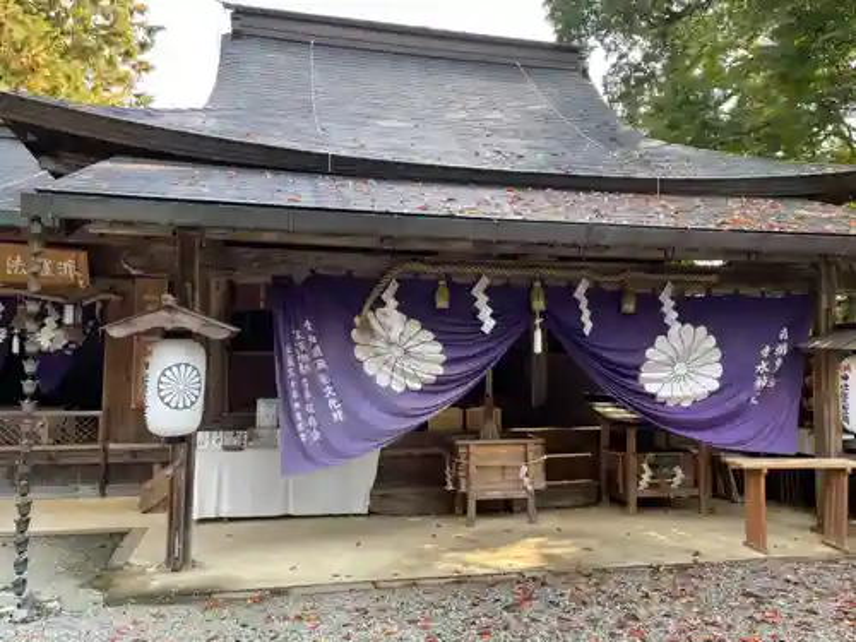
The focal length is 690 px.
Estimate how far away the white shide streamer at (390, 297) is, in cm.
588.3
